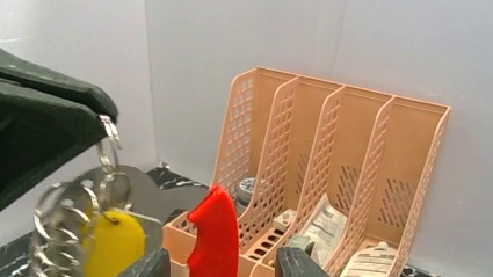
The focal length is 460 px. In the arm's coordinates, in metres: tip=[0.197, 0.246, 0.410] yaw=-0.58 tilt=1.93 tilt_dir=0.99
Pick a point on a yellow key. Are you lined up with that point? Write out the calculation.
Yellow key: pixel (118, 245)
Spot straight below the gripper: below the picture
Error right in the picture ≈ -0.038 m
Error up in the picture ≈ 0.016 m
Picture right, in the arm's axes = (cos(yaw), sin(yaw)) = (cos(-0.58), sin(-0.58)) = (0.836, -0.548)
Picture up, in the arm's axes = (-sin(yaw), cos(yaw)) = (0.548, 0.836)
Move = error right × picture right + error up × picture up = -0.038 × (0.836, -0.548) + 0.016 × (0.548, 0.836) = (-0.023, 0.034) m
Target = tip + move = (0.197, 0.246) + (-0.023, 0.034) = (0.174, 0.280) m
Length of the move = √((-0.023)² + 0.034²) = 0.041 m
Lined up (within 0.02 m)? 0.041 ≥ 0.02, so no
